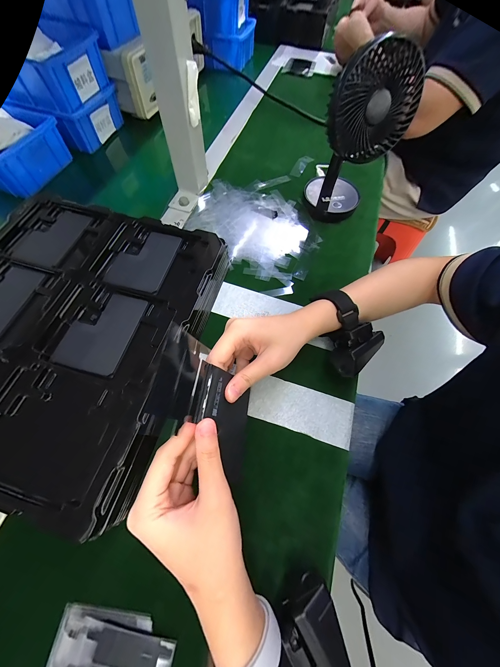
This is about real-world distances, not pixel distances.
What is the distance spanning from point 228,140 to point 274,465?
23.12 inches

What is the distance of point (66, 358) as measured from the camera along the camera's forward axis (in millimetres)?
238

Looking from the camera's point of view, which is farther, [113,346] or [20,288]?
[20,288]

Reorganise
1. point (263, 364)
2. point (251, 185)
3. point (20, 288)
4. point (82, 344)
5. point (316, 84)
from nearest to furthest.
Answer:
1. point (263, 364)
2. point (82, 344)
3. point (20, 288)
4. point (251, 185)
5. point (316, 84)

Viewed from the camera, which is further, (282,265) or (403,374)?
(403,374)

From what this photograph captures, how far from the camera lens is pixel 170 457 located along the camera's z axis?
0.562 feet

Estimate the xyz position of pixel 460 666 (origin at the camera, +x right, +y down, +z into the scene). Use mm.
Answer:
(177, 280, 198)

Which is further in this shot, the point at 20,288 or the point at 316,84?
the point at 316,84

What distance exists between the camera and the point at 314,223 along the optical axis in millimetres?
390

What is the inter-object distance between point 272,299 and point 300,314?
3.26 inches

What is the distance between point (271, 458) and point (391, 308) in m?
0.236

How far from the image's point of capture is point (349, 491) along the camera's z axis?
41.1 cm

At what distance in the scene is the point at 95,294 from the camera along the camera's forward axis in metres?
0.268

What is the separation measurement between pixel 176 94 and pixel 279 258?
233 millimetres

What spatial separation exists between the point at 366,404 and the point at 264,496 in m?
0.292

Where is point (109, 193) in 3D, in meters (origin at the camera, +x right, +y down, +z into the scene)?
(-0.309, -0.309, 0.517)

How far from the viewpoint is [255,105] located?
1.793 ft

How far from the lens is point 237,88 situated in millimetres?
594

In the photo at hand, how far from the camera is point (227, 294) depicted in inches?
12.96

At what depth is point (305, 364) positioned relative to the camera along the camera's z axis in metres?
0.290

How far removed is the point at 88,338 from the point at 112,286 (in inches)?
2.57

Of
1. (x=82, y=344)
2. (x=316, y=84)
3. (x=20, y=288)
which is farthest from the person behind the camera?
(x=316, y=84)

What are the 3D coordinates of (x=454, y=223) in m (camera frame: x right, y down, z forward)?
(0.851, -0.456, 0.977)
